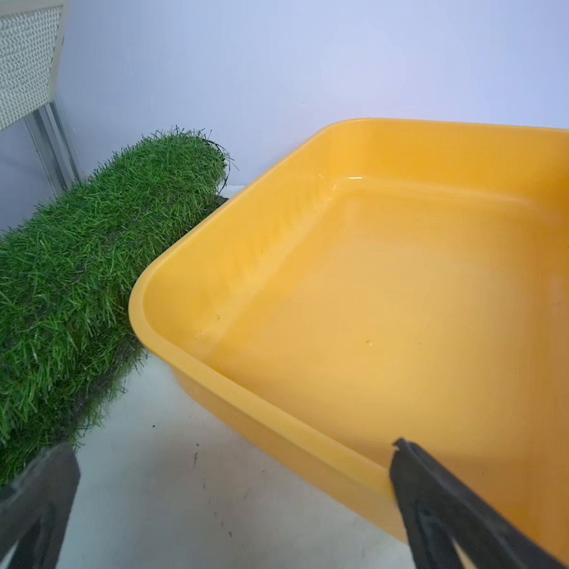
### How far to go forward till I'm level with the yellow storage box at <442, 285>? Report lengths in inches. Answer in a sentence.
The approach depth from the fingertips to the yellow storage box at <442, 285> is about 6.8 inches.

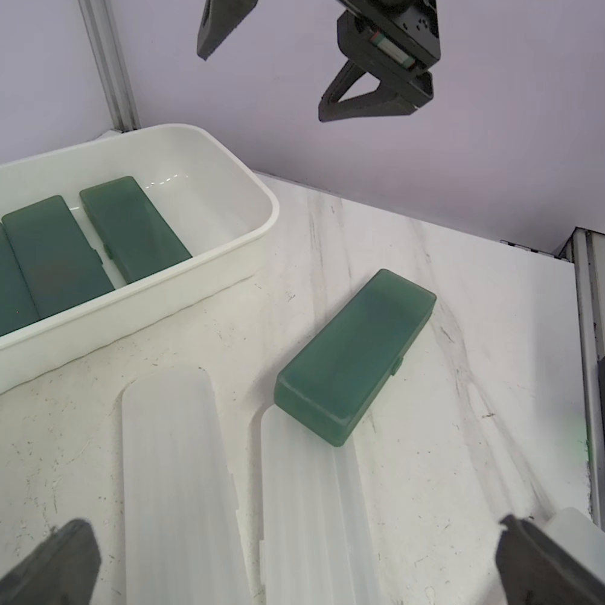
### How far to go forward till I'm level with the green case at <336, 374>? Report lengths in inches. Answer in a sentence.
The approach depth from the fingertips to the green case at <336, 374> is about 8.5 inches.

